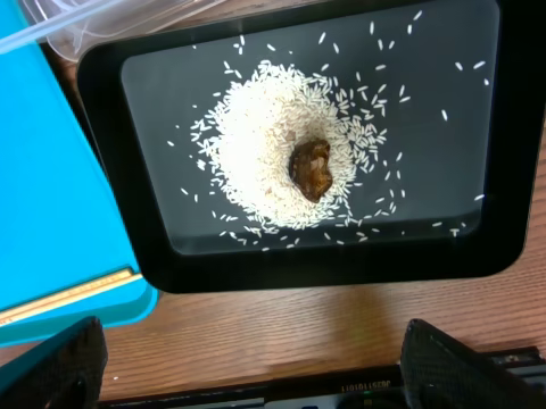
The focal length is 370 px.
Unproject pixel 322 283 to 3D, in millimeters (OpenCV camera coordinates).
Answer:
(38, 61, 290)

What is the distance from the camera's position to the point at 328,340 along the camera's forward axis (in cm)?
35.6

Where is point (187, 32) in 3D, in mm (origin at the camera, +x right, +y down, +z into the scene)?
(-57, -115, 243)

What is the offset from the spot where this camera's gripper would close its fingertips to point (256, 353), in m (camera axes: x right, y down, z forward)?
(-0.011, 0.116, 0.277)

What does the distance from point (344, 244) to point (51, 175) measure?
0.822ft

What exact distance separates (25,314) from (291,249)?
28.9 centimetres

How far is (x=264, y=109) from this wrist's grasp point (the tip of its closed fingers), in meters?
0.19

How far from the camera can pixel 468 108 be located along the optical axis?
0.835 ft

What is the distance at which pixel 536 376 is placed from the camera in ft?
1.08

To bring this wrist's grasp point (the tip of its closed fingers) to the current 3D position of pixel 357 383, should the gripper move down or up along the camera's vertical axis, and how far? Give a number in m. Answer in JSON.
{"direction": "down", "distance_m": 0.124}

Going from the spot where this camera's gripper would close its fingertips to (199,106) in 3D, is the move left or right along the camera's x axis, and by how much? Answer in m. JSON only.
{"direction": "left", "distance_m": 0.048}

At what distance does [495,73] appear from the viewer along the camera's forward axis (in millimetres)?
244

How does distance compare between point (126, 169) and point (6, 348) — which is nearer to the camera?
point (126, 169)

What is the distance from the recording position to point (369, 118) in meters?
0.26

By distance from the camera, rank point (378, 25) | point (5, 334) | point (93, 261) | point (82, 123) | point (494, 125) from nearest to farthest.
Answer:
1. point (378, 25)
2. point (494, 125)
3. point (82, 123)
4. point (93, 261)
5. point (5, 334)

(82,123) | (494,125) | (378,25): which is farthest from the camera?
(82,123)

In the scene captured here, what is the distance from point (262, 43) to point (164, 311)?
260mm

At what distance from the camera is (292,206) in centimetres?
29.3

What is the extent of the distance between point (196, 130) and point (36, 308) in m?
0.26

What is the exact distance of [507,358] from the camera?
33.9cm

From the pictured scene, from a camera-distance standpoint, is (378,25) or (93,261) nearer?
(378,25)

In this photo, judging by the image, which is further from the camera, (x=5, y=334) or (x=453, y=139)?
(x=5, y=334)

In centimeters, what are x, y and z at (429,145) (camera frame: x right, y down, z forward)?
(11.0, -4.1, 26.7)

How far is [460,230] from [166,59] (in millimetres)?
254

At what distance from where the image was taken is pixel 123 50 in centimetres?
24.9

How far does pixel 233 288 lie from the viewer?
0.30 metres

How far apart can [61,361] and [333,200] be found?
238 millimetres
